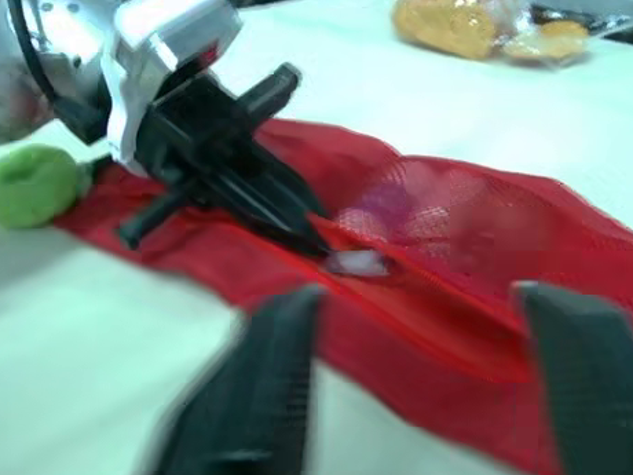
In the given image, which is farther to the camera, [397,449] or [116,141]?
[116,141]

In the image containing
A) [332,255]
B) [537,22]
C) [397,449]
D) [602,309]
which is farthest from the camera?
[537,22]

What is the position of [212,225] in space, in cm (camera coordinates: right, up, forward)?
(-5.3, 0.6, 28.6)

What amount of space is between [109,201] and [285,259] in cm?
13.0

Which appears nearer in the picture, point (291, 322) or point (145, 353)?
point (291, 322)

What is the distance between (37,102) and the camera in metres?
0.29

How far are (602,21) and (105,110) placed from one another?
1.742 feet

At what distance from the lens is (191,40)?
22.8 cm

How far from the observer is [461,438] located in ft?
0.60

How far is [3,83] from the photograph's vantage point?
277mm

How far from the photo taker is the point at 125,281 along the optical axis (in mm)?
277

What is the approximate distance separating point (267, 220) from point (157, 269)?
6.6 cm

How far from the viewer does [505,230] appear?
10.25 inches

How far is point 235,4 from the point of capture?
243 mm

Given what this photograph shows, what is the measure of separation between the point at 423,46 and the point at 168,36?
0.45 meters

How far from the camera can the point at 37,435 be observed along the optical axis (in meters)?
0.20

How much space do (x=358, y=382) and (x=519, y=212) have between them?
125mm

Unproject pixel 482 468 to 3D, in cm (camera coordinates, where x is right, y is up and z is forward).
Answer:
(5.6, -7.9, 17.3)

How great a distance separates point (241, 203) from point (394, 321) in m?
0.09

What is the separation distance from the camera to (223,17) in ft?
0.77

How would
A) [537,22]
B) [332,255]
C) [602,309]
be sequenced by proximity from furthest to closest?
1. [537,22]
2. [332,255]
3. [602,309]

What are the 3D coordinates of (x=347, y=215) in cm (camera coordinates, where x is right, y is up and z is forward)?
(1.6, 1.1, 26.9)

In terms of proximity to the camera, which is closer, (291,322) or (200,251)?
(291,322)
